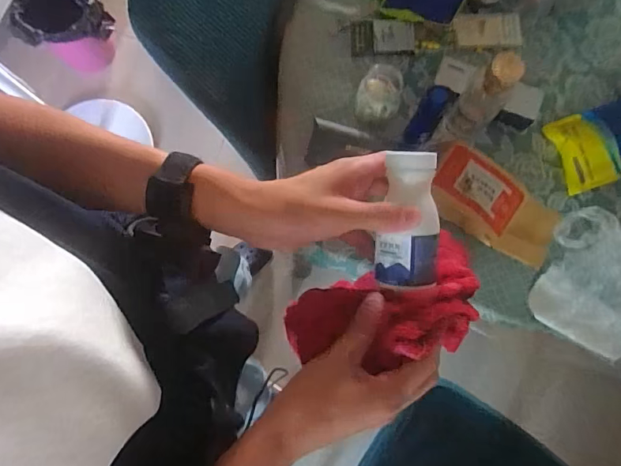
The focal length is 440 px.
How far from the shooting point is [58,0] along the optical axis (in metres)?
1.32

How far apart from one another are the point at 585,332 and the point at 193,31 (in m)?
0.70

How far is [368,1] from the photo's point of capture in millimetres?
710

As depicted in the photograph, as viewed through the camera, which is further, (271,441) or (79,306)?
(271,441)

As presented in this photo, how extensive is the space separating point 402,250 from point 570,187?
44.8 cm

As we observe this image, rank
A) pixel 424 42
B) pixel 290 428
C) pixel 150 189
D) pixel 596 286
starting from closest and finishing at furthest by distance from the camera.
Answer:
pixel 290 428 → pixel 150 189 → pixel 596 286 → pixel 424 42

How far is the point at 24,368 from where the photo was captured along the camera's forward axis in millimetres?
224

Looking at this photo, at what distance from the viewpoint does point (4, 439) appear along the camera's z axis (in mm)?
212

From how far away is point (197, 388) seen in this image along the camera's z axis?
39.1 centimetres

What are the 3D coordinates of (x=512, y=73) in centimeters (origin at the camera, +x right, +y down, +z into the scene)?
(22.7, -18.0, 49.6)

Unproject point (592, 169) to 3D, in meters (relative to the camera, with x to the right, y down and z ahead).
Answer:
(0.412, -0.093, 0.642)

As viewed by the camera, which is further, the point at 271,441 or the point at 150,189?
the point at 150,189

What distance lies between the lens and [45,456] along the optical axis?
23.4 cm

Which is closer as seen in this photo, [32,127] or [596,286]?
[32,127]

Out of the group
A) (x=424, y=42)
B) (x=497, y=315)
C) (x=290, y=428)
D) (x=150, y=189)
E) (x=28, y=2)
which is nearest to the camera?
(x=290, y=428)

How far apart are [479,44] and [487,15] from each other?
4.8 cm

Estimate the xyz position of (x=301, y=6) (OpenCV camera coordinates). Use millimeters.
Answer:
(-15, -369, 719)

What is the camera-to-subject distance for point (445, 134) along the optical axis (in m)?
0.68

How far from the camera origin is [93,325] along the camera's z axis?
273 mm

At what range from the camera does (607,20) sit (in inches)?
28.37

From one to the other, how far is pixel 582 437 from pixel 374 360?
1.34m

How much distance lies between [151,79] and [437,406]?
144.2 cm

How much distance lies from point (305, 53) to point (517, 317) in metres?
0.52
